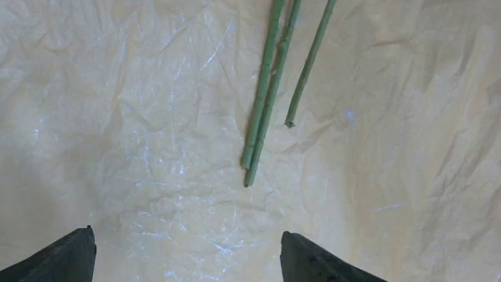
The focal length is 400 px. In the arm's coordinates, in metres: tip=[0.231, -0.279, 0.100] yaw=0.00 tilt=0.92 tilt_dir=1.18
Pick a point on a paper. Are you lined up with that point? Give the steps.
Paper: at (27, 96)
Going straight down, the gripper lands at: (118, 217)
Gap right in the image ≈ -0.047 m
Gap up in the image ≈ 0.062 m
Image right, in the arm's axes = (cos(yaw), sin(yaw)) = (cos(0.00), sin(0.00)) = (1.000, 0.000)
Image up, in the arm's axes = (-sin(yaw), cos(yaw)) = (0.000, 1.000)
Move = gap right × image right + gap up × image up = -0.047 × (1.000, 0.000) + 0.062 × (0.000, 1.000) = (-0.047, 0.062) m
Target = tip + move = (0.231, -0.279) + (-0.047, 0.062) = (0.184, -0.217) m
Distance to move = √((-0.047)² + 0.062²) = 0.078 m
Lined up (within 0.02 m)? 0.078 ≥ 0.02, so no
